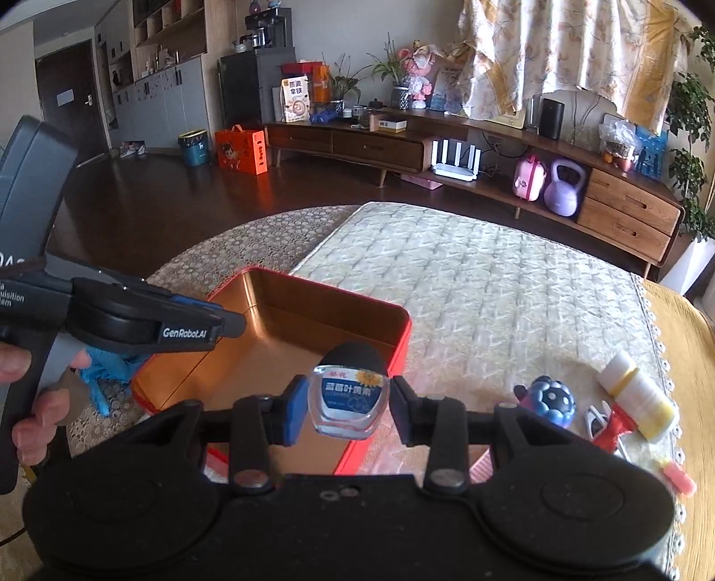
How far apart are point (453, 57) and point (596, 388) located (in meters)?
1.763

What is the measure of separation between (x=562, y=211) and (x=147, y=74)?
13.626 ft

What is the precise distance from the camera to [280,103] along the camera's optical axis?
1.865m

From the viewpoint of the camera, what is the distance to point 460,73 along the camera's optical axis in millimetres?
1393

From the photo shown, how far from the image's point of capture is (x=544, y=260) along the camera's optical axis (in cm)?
45.4

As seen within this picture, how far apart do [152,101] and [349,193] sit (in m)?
2.712

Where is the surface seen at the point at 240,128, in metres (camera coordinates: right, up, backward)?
(-0.772, 1.229, -2.003)

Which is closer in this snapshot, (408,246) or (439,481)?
(439,481)

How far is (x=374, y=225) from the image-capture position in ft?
1.660

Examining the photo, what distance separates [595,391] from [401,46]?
199.9 centimetres

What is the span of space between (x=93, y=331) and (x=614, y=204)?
1674mm

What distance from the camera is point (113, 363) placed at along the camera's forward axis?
0.264 metres

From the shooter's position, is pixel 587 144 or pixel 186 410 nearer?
pixel 186 410

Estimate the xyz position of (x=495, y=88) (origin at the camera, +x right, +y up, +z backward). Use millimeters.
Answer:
(731, 1093, -1302)

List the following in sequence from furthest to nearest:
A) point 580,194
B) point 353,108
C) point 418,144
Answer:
point 353,108, point 418,144, point 580,194

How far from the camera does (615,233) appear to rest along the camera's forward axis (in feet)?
3.771

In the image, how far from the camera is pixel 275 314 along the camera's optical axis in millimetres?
359

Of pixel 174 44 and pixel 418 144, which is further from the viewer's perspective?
pixel 174 44

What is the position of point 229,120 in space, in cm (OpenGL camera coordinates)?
(-93.2, 141.9, -216.6)

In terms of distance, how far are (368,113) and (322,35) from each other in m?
0.817

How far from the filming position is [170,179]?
7.472 feet

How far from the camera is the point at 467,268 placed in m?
0.436

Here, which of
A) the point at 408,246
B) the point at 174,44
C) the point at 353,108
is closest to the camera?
the point at 408,246
